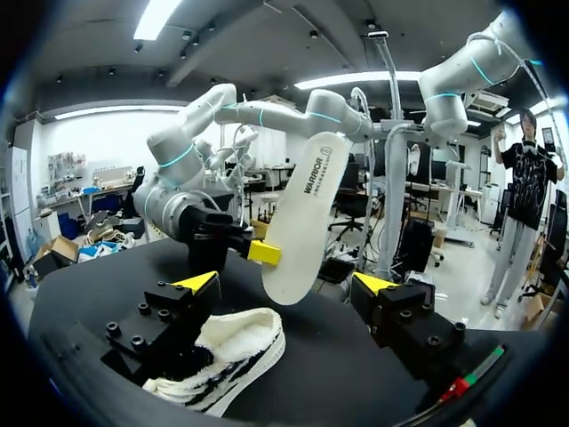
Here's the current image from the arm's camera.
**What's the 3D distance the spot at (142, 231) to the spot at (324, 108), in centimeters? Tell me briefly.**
It comes to 146.1 cm.

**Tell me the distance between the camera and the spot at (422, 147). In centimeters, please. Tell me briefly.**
75.2 cm.

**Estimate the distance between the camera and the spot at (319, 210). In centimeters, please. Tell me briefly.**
Roughly 23.5 cm from the viewpoint.

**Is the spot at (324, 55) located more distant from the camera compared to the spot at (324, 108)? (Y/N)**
Y.

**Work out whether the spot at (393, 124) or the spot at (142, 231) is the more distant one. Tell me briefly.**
It's the spot at (142, 231).

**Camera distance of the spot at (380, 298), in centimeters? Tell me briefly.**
I'd estimate 6.9 cm.

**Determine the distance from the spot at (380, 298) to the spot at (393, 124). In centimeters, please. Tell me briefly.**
It's about 96.3 cm.

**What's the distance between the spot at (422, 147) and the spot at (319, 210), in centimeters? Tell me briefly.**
Best guess: 90.3 cm.

